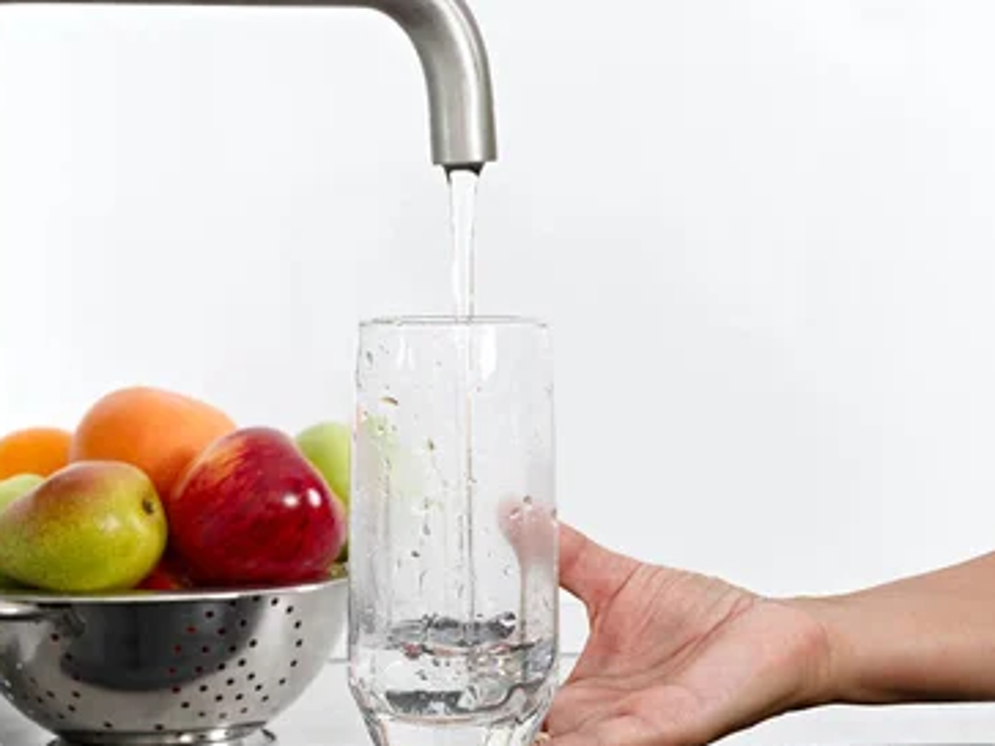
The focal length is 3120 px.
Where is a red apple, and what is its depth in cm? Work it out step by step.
Location: (253, 514)
Opposite edges: (165, 503), (344, 525)
Size in pixels = sqrt((344 - 165)^2 + (525 - 503)^2) = 180 px
True size: about 8.0 cm
Depth = focal length * true size / size in pixels = 3120 * 8.0 / 180 = 138.7 cm
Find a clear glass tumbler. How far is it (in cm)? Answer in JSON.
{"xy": [453, 536], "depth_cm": 107.0}
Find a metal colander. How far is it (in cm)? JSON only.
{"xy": [149, 662], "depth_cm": 140.2}
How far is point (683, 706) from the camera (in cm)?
122.3
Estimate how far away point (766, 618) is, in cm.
127.4
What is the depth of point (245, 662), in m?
1.41
